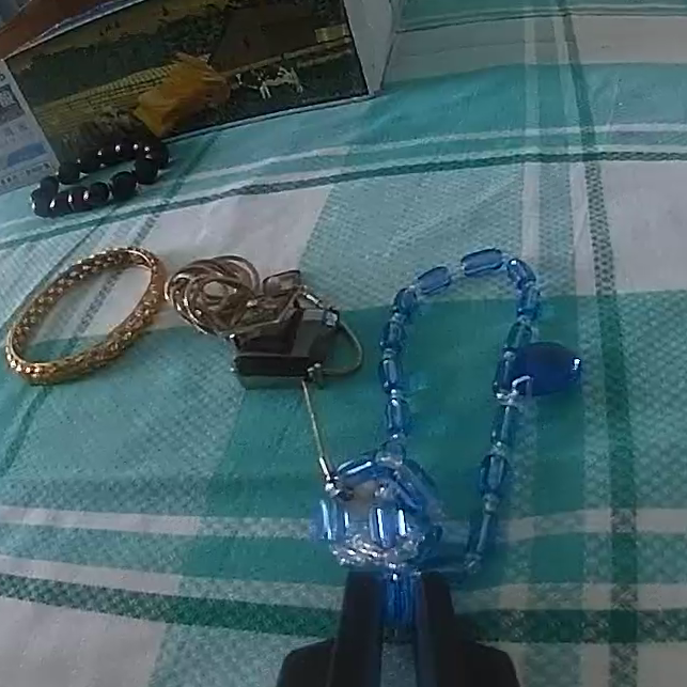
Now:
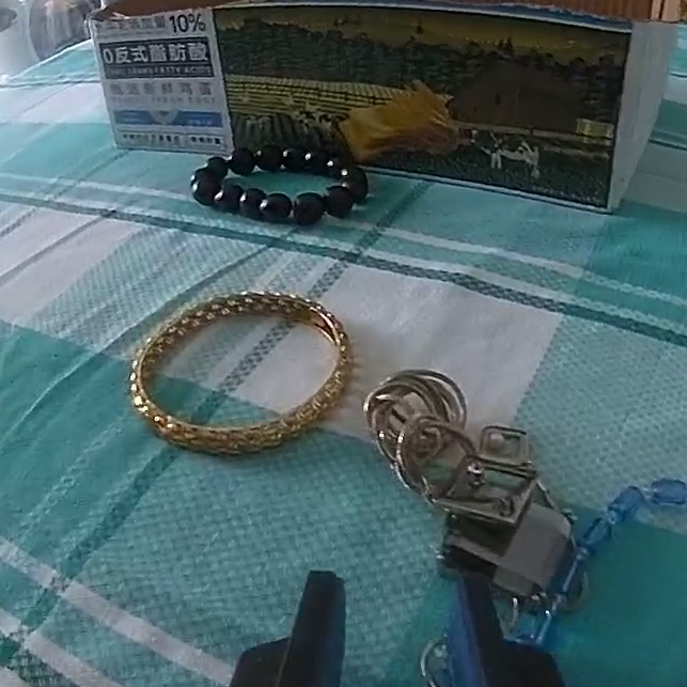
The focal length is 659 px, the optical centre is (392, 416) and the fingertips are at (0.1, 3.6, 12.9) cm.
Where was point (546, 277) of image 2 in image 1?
[319, 162]
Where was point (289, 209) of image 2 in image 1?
[107, 192]
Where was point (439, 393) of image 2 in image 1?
[228, 267]
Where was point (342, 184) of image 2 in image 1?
[146, 157]
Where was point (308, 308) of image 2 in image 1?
[128, 253]
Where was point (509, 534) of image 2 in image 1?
[288, 338]
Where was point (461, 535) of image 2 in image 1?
[246, 349]
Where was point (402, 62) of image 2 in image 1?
[162, 43]
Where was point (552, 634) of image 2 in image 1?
[344, 404]
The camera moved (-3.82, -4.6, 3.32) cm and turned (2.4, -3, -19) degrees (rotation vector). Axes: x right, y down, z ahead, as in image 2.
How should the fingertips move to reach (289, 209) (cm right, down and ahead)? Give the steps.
In image 1: (107, 192)
Lens distortion: too large to triangulate
Depth ≈ 25.3 cm
Right of the camera ≈ -4.2 cm
Down from the camera ≈ -8.3 cm
From the fingertips = (right, down, depth) - fingertips = (-4.2, -8.3, 25.3) - (0.1, 3.6, 12.9) = (-4.3, -11.9, 12.4) cm
If I closed now, would that point be between the fingertips? no
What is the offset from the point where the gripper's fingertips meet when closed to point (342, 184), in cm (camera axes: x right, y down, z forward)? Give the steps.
In image 1: (146, 157)
Lens distortion: too large to triangulate
Depth ≈ 26.3 cm
Right of the camera ≈ -2.1 cm
Down from the camera ≈ -9.7 cm
From the fingertips = (right, down, depth) - fingertips = (-2.1, -9.7, 26.3) - (0.1, 3.6, 12.9) = (-2.2, -13.3, 13.4) cm
If I closed now, would that point be between the fingertips? no
